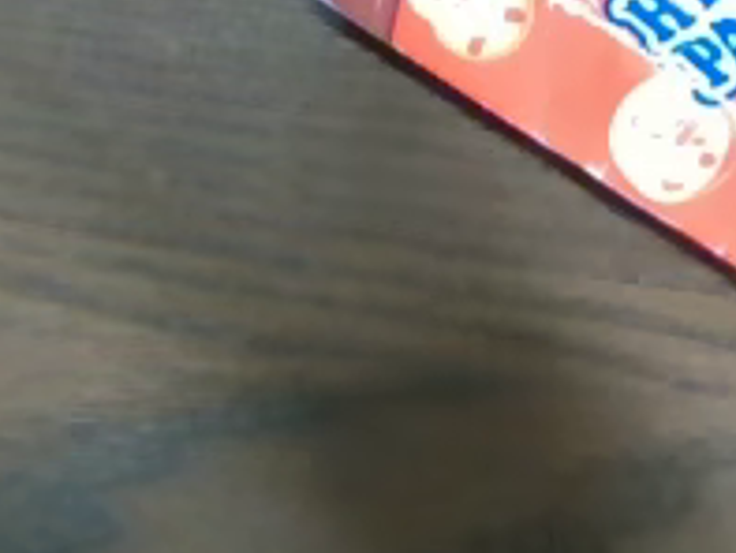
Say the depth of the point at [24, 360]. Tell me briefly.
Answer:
Somewhere near 21.3 cm.
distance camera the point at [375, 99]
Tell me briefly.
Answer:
Close to 24.4 cm.
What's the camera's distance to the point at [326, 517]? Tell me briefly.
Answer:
Estimated at 20.4 cm.
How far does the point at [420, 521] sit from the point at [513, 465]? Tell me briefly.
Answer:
2.0 cm
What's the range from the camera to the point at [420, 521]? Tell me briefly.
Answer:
Roughly 20.5 cm.
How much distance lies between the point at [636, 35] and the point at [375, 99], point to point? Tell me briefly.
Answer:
Somewhere around 5.6 cm.
